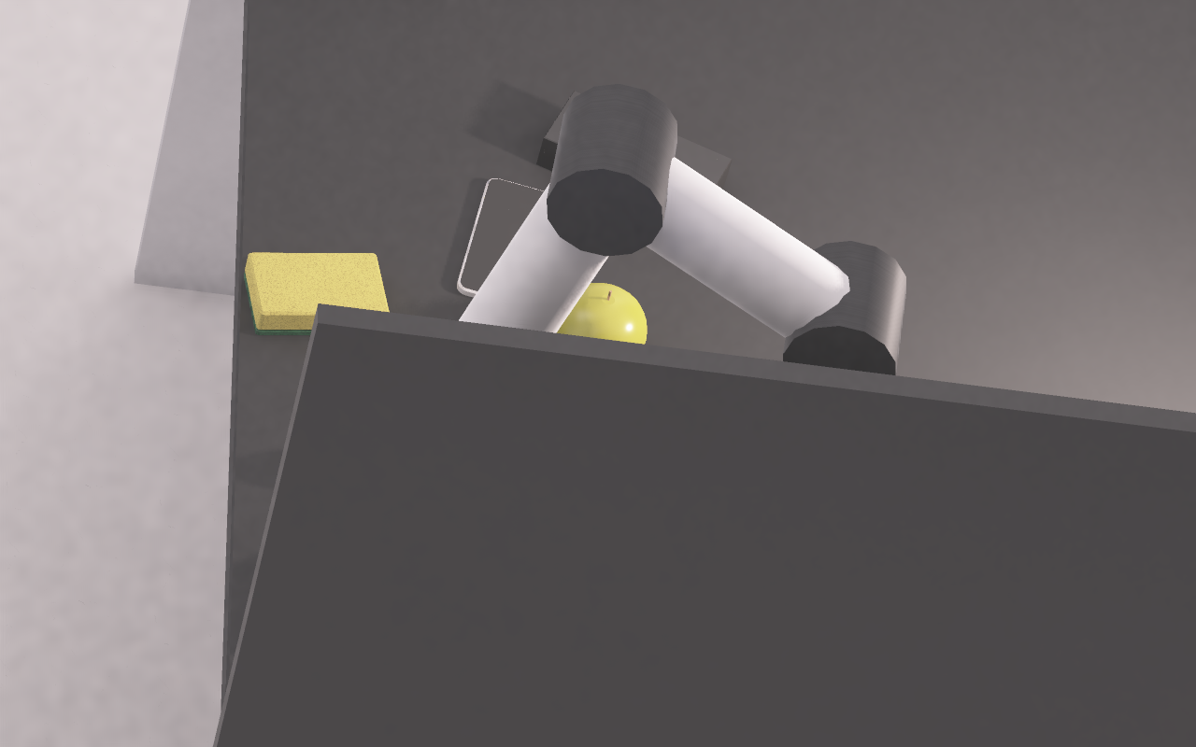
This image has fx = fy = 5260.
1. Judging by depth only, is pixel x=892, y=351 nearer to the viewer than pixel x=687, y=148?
yes
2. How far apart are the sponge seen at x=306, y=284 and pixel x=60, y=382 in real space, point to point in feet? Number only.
3.4
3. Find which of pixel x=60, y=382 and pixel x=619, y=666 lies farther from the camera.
pixel x=60, y=382
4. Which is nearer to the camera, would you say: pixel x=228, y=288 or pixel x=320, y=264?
pixel x=320, y=264
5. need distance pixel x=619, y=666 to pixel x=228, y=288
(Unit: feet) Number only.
5.3
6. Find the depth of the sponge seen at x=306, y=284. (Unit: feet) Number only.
14.8
